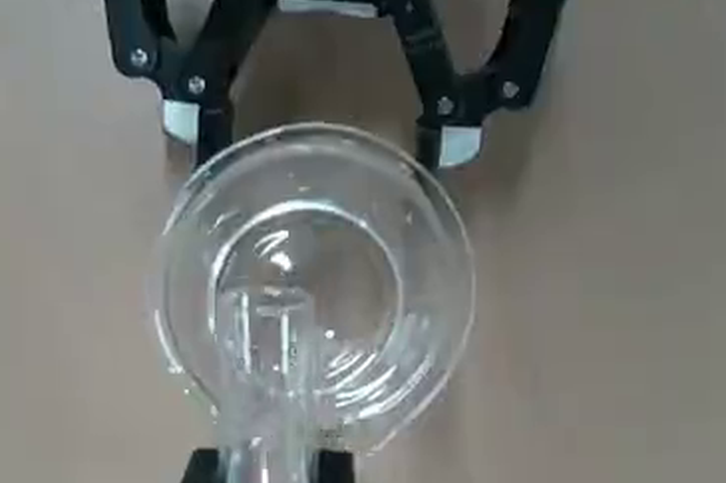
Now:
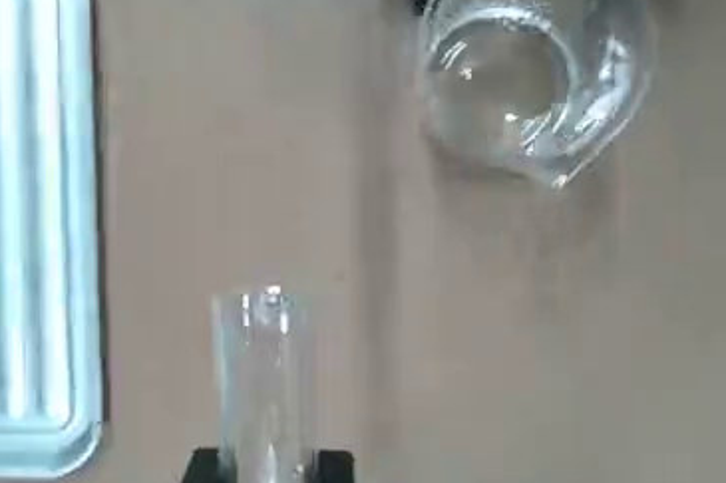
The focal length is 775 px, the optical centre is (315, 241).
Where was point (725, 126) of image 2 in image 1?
[580, 340]
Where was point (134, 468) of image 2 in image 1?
out of view
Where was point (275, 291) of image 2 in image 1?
out of view
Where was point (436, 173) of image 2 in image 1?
hidden
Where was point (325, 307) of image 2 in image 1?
out of view
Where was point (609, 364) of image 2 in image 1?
out of view
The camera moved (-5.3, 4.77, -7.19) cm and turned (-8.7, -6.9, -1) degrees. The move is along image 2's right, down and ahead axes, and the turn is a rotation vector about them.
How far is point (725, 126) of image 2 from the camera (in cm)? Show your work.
Same point in image 1: (580, 340)
Lens distortion: small
With the camera's turn undone = (580, 340) rotated by (8.7, 6.9, 1) degrees = (686, 229)
Shift in y = 229 - 126 = 103 px
Pixels from centre = 229 - 241 = -12 px
Depth = (focal length * move down - pixels from centre * move ahead) / shift = (775 * 4.77 - (-12) * (-7.19)) / 103 = (3696.75 - 86.28) / 103 = 3610.47 / 103 = 35.1 cm
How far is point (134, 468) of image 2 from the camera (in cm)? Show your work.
Same point in image 1: out of view, so can't triangulate
Estimated depth ≈ 37.3 cm
